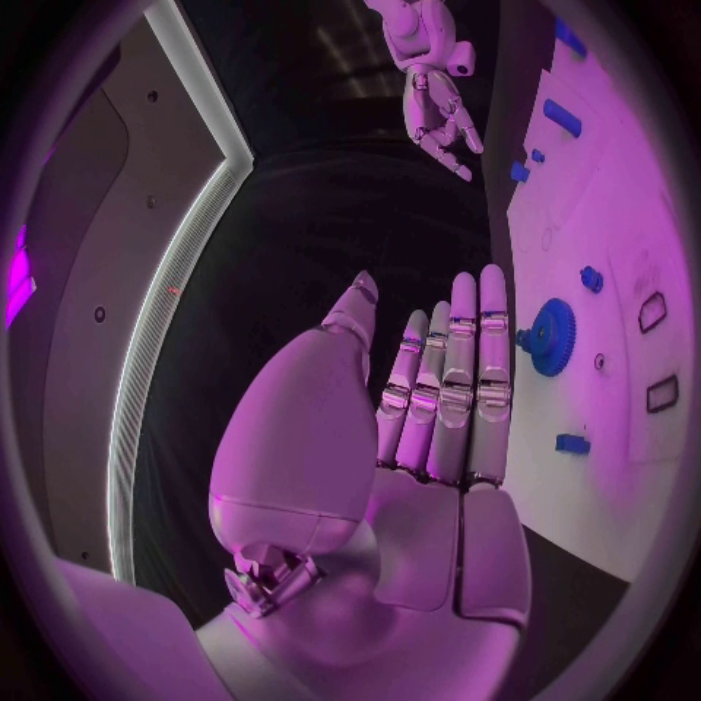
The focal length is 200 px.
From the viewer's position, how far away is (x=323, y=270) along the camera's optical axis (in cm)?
71.4

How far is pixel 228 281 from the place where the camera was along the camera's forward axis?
84.1 cm

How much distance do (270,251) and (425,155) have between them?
87.1 cm

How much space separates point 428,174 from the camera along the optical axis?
0.745 m

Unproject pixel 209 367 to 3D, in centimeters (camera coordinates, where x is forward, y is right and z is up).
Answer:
(72.5, -63.0, -5.6)

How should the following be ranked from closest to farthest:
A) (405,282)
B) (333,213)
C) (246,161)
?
(405,282) → (333,213) → (246,161)

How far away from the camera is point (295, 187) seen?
0.931 m

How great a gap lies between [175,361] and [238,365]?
1.683ft

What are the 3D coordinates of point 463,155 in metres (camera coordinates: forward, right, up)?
(0.740, 0.566, 0.813)

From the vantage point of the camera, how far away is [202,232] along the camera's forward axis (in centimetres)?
99.6

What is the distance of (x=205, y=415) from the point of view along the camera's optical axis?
2.189 feet

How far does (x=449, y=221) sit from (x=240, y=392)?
947 millimetres

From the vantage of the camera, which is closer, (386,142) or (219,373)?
(219,373)

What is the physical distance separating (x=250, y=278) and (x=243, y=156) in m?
1.064

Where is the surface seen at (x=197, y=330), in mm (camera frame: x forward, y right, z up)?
(807, -784, 82)

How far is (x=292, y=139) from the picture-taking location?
107.2 cm

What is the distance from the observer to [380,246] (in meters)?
0.688

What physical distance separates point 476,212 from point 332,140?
3.224 ft

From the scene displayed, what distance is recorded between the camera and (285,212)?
2.892 feet

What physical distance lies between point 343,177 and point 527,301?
97.0cm

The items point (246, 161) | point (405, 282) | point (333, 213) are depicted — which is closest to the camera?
point (405, 282)

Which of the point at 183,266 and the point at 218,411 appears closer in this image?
the point at 218,411

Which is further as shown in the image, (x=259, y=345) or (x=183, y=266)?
(x=183, y=266)
